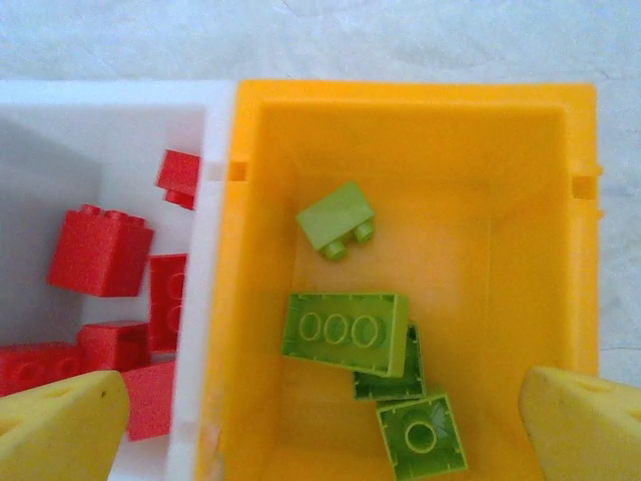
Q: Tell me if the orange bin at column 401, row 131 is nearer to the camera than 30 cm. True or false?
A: true
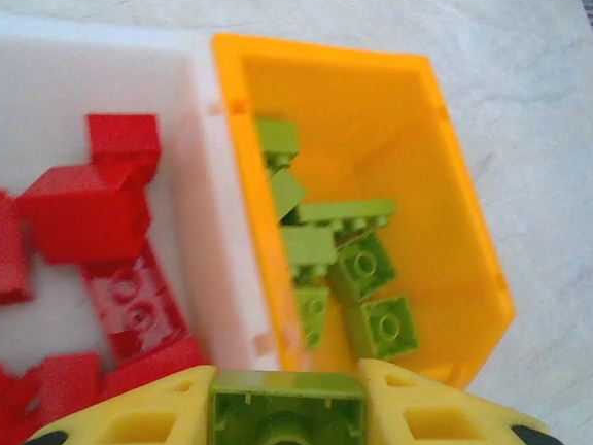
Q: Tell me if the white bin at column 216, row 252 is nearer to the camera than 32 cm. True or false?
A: true
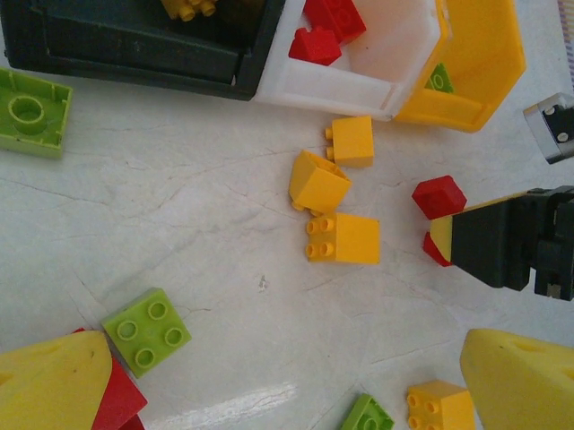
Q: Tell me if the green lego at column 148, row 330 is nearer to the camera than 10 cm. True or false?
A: false
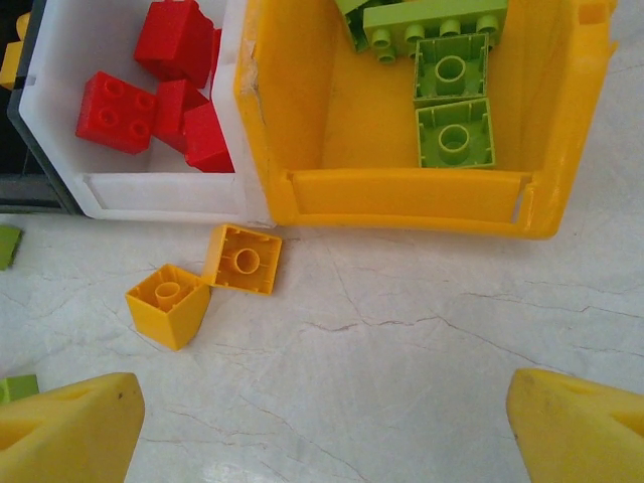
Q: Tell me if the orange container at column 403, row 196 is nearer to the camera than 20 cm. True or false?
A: true
